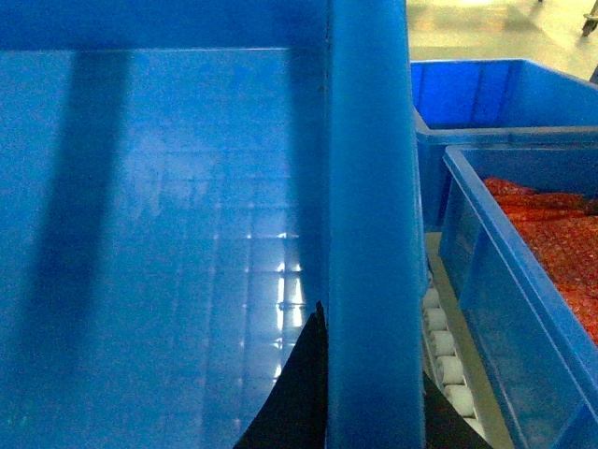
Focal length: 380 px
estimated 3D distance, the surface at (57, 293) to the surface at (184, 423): 0.112m
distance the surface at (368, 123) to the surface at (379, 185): 0.013m
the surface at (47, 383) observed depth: 0.211m
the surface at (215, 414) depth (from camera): 0.205m
